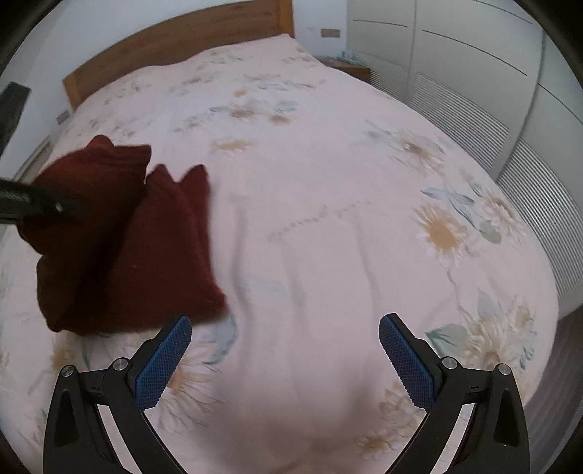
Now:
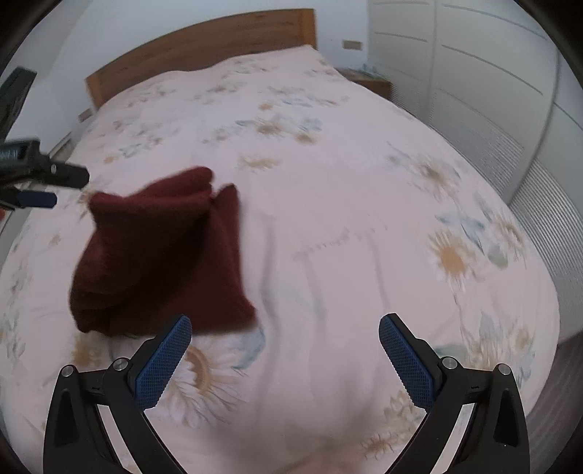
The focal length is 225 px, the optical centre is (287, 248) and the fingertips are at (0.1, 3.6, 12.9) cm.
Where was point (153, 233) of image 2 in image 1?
[113, 219]
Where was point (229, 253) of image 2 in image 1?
[197, 236]
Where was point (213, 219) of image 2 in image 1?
[181, 202]
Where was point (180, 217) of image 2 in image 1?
[144, 200]
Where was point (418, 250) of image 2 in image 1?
[405, 225]
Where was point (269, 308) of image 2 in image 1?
[241, 295]
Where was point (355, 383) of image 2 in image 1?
[343, 376]
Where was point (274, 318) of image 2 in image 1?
[247, 306]
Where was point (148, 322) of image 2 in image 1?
[117, 318]
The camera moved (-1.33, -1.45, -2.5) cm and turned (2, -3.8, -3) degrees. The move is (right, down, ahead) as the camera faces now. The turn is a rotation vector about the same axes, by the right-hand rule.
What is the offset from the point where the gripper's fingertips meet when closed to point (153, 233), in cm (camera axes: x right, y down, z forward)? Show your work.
Same point in image 1: (113, 219)
Lens distortion: too large to triangulate
Estimated depth ≈ 20.1 cm
Right of the camera ≈ -13.8 cm
Down from the camera ≈ -1.5 cm
From the fingertips = (right, down, depth) - fingertips = (-13.8, -1.5, 20.1) - (0.1, 3.6, 12.9) = (-13.9, -5.1, 7.2) cm
Would the fingertips close on that exact spot? no
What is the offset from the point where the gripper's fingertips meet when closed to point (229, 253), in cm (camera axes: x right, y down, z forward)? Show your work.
Same point in image 1: (197, 236)
Lens distortion: too large to triangulate
Estimated depth ≈ 25.8 cm
Right of the camera ≈ -6.8 cm
Down from the camera ≈ 0.6 cm
From the fingertips = (right, down, depth) - fingertips = (-6.8, 0.6, 25.8) - (0.1, 3.6, 12.9) = (-6.9, -3.0, 12.9) cm
Would the fingertips close on that exact spot? no
